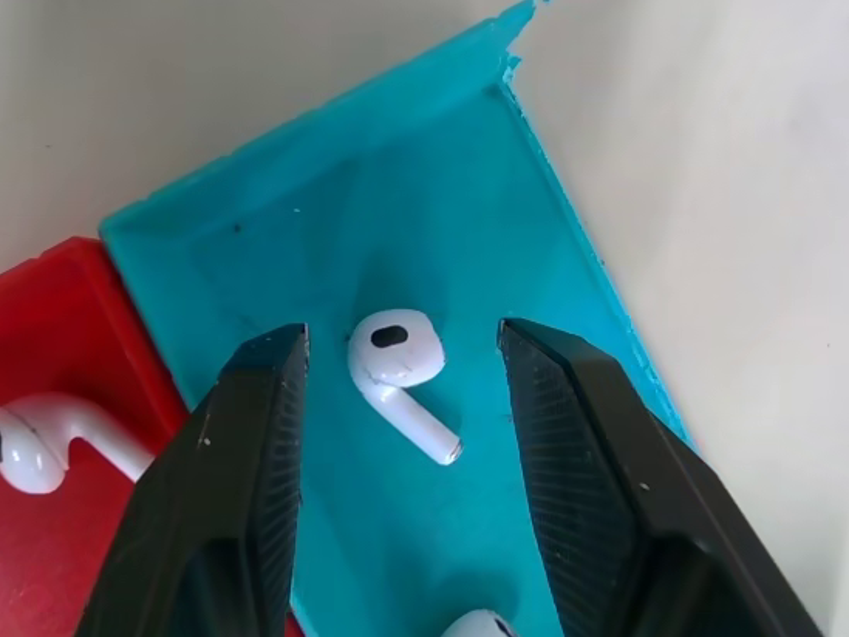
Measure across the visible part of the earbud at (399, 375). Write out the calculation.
Physical size: about 2.7 cm
Opposite edges: (387, 309), (411, 440)
Apparent size = sqrt((411 - 387)^2 + (440 - 309)^2) = 133 px
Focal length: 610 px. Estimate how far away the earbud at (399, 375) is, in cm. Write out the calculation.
Depth = focal length * physical size / apparent size = 610 * 2.7 / 133 = 12.4 cm
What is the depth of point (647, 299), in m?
0.13
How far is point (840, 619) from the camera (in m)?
0.13
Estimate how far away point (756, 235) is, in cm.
13.1
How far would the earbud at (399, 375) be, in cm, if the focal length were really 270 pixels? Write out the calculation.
Depth = focal length * physical size / apparent size = 270 * 2.7 / 133 = 5.5 cm
